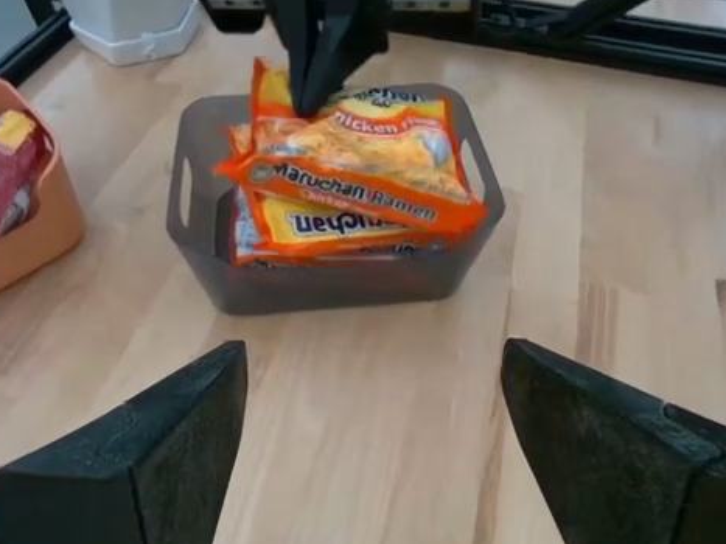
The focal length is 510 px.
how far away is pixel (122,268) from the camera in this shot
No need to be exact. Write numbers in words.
thirty-five centimetres

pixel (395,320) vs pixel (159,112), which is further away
pixel (159,112)

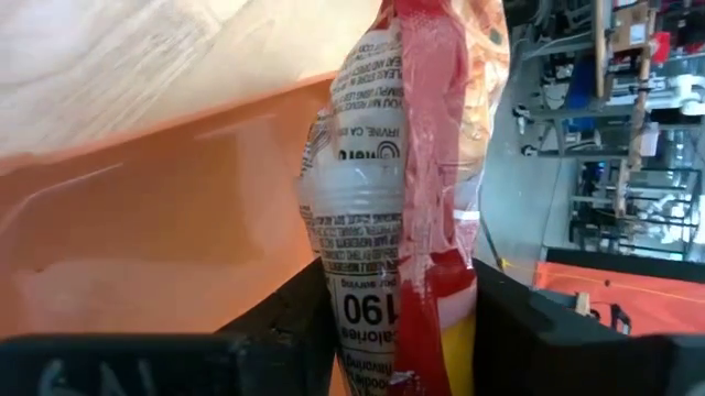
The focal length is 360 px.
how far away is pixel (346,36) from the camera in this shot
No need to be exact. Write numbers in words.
twenty-three centimetres

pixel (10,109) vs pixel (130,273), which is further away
pixel (130,273)

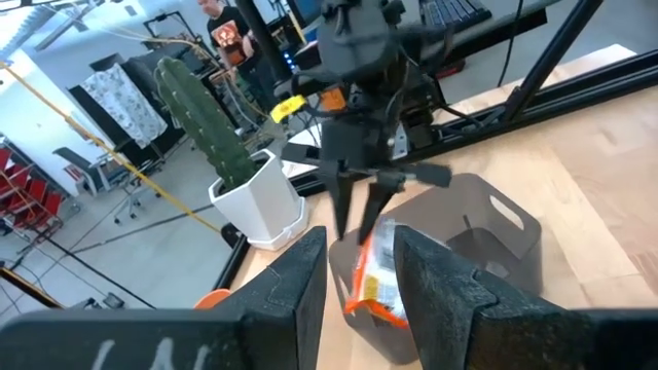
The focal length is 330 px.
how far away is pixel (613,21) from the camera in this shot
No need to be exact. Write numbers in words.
two hundred thirty centimetres

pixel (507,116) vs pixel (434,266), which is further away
pixel (507,116)

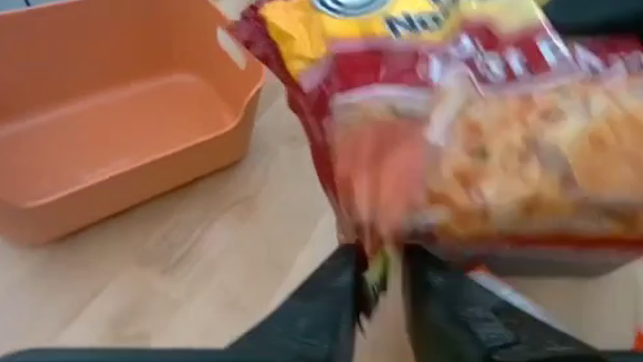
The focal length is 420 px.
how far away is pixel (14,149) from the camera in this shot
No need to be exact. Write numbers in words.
thirty-two centimetres

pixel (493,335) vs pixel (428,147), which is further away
pixel (428,147)

